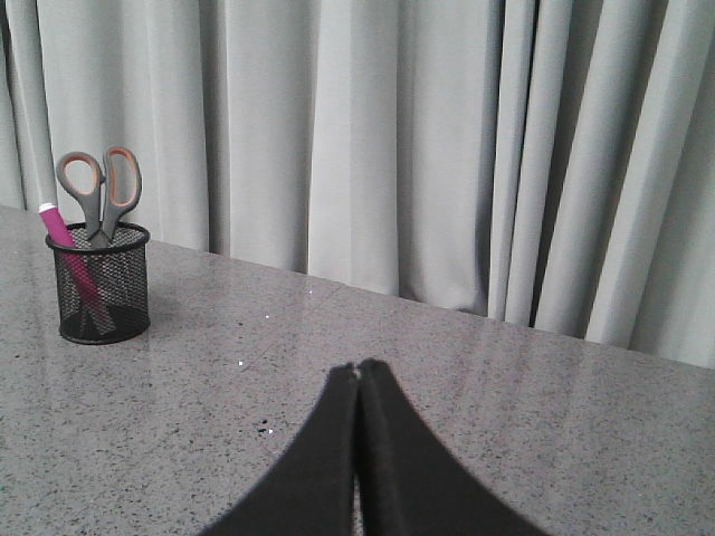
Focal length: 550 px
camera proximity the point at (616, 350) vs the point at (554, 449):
the point at (554, 449)
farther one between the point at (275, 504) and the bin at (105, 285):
the bin at (105, 285)
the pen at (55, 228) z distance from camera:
0.502 m
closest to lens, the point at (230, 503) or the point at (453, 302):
the point at (230, 503)
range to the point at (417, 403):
0.481 m
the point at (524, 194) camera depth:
0.620 m
